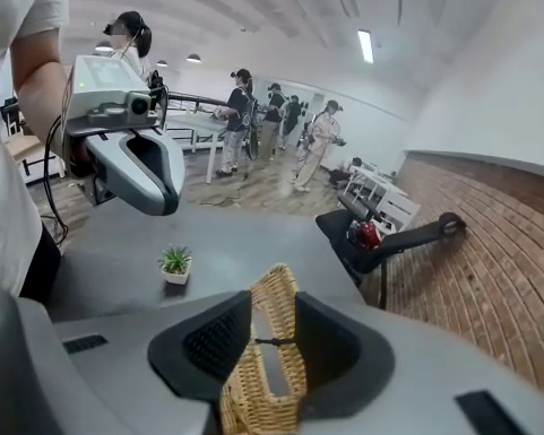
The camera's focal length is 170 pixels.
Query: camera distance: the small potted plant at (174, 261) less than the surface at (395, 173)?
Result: yep
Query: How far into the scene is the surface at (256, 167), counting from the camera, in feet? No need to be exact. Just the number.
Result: 11
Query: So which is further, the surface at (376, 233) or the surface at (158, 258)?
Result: surface at (376, 233)
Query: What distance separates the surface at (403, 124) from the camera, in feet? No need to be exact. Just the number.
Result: 11
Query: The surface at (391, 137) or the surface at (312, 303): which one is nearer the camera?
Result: surface at (312, 303)
